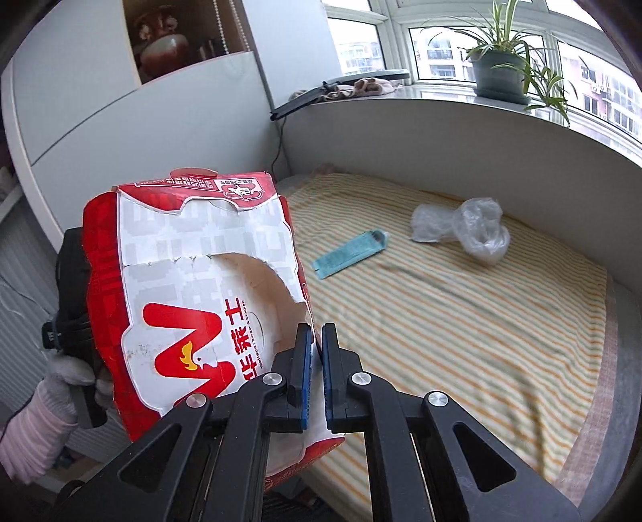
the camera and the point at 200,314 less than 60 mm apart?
no
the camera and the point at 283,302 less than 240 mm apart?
yes
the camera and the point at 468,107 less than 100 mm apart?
no
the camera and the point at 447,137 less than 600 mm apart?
yes
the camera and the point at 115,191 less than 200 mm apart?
yes
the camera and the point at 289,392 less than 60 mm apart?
no
